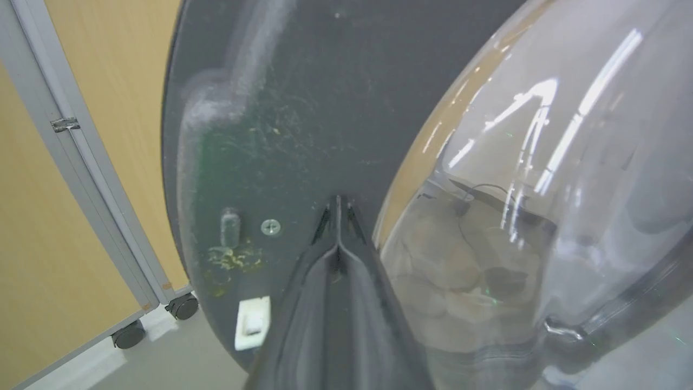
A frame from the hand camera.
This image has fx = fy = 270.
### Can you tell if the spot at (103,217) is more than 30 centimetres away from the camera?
Yep.

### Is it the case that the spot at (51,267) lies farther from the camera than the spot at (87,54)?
Yep.

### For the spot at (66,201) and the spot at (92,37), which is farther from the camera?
The spot at (66,201).

